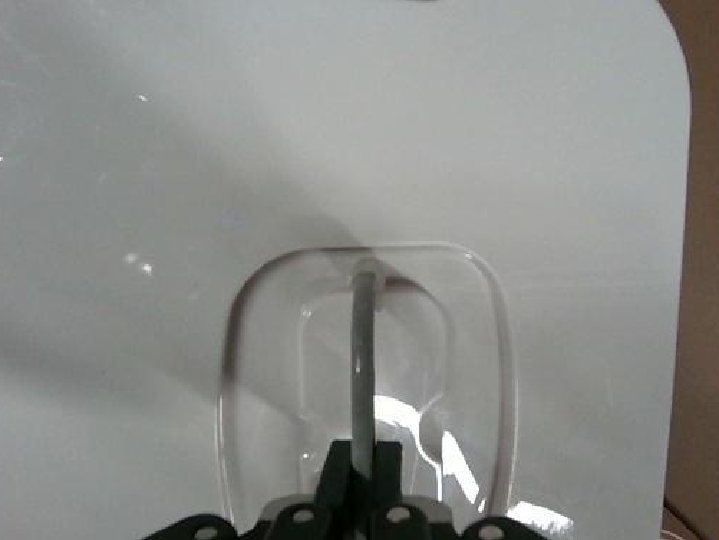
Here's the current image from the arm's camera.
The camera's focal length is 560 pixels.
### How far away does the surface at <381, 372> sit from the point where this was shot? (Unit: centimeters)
18.5 centimeters from the camera.

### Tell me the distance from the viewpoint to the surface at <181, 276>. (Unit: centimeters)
It's about 17.1 centimeters away.

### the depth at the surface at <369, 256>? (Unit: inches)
Depth: 7.0 inches.

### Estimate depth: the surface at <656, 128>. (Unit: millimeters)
Roughly 176 millimeters.

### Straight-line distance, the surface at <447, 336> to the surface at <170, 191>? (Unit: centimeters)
It comes to 9.7 centimeters.

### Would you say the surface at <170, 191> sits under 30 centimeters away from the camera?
Yes.

